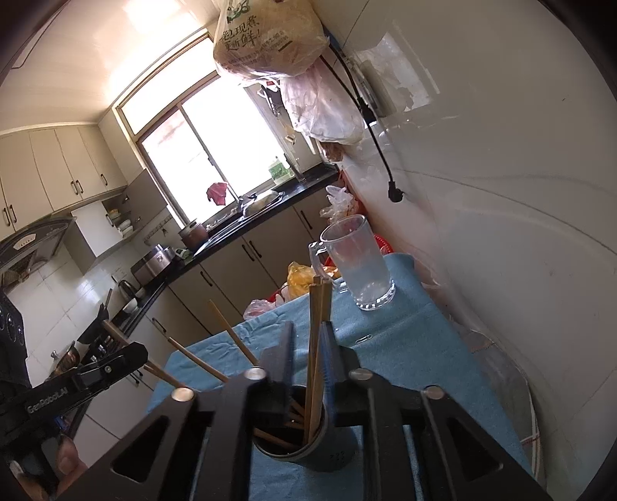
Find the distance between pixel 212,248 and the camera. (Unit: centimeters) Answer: approx. 146cm
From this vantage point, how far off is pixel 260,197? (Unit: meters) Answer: approx. 1.55m
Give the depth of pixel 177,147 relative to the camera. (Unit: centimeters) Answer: approx. 171cm
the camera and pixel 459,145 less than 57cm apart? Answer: yes
